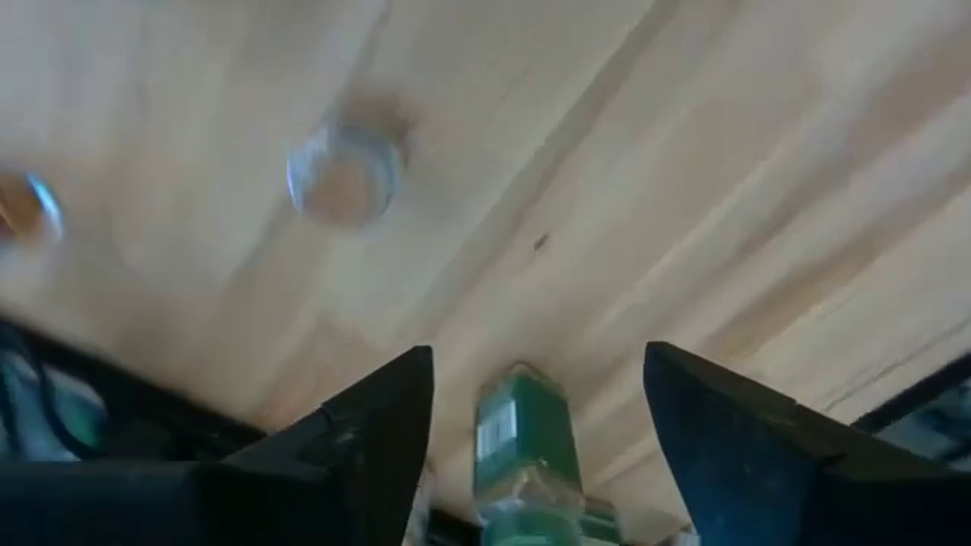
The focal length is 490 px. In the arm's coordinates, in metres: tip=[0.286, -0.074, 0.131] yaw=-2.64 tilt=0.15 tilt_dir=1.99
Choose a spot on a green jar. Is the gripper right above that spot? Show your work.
Green jar: pixel (522, 446)
Going straight down, the gripper lands at: (514, 172)
Error right in the picture ≈ 0.004 m
Error up in the picture ≈ -0.117 m
Picture right, in the arm's axes = (cos(yaw), sin(yaw)) = (cos(-2.64), sin(-2.64)) = (-0.877, -0.481)
Picture up, in the arm's axes = (-sin(yaw), cos(yaw)) = (0.481, -0.877)
Move = error right * picture right + error up * picture up = 0.004 * (-0.877, -0.481) + (-0.117) * (0.481, -0.877) = (-0.060, 0.101) m
New position = tip + move = (0.286, -0.074) + (-0.060, 0.101) = (0.226, 0.027) m
Distance to move = sqrt((-0.060)^2 + 0.101^2) = 0.117 m
Lined up (within 0.02 m)? 0.117 >= 0.02, so no
